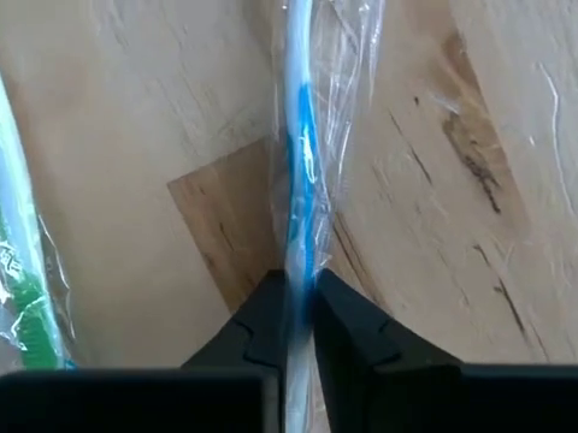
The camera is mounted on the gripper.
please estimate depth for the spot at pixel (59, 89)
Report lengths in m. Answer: 0.106
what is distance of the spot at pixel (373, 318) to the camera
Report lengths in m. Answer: 0.075
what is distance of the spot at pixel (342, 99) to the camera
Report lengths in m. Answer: 0.108
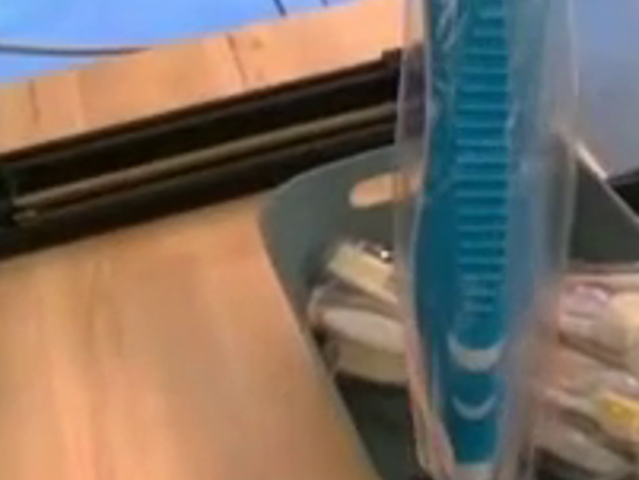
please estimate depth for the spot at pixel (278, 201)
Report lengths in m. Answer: 0.468
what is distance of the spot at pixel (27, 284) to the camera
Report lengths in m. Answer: 0.565
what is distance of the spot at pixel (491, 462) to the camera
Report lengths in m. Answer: 0.094
